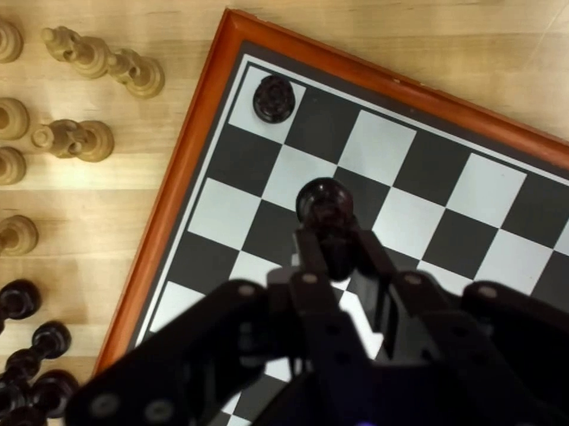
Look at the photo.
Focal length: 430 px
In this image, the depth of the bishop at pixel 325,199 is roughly 7.5 inches.
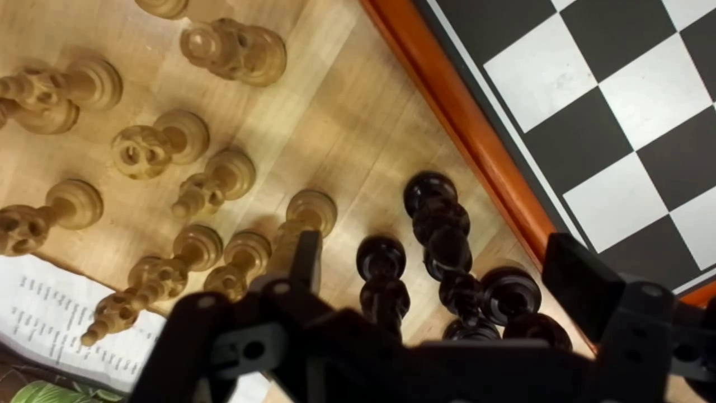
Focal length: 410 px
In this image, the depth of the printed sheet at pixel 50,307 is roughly 10.7 inches.
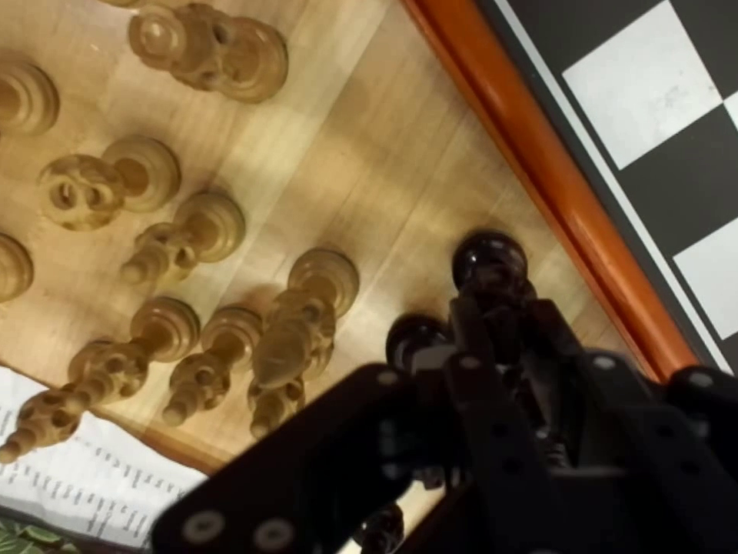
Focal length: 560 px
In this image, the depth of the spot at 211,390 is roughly 8.1 inches.
